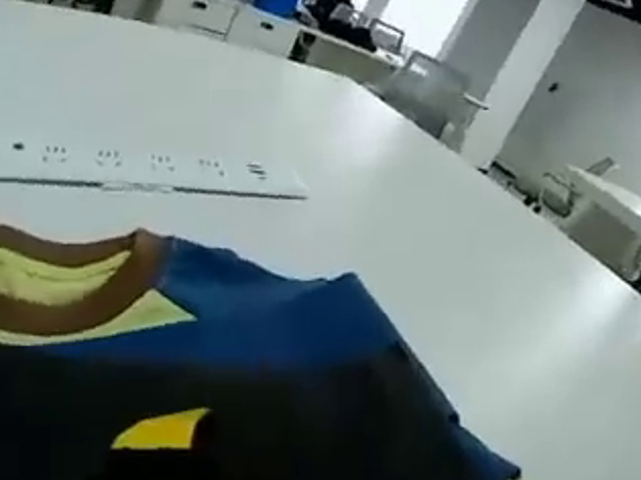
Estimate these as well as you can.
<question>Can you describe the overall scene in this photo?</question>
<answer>The view is tilted and shows an office-like room with a large white table filling much of the frame. A multicoloured shirt lies on the table near a white power strip. Chairs and other desks are visible in the background.</answer>
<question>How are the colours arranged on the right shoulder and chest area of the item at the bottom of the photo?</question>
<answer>They are in blocks, with blue across the top and a very dark colour below it.</answer>
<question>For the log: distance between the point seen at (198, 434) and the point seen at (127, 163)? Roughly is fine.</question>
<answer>9 in</answer>
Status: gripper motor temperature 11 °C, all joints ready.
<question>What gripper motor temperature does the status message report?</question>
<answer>The reported gripper motor temperature is 11 °C.</answer>
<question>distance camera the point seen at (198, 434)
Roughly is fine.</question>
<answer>4 in</answer>
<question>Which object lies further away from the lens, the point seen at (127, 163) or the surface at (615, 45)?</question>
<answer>the surface at (615, 45)</answer>
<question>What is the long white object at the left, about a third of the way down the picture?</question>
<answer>It is a white power strip with a row of sockets.</answer>
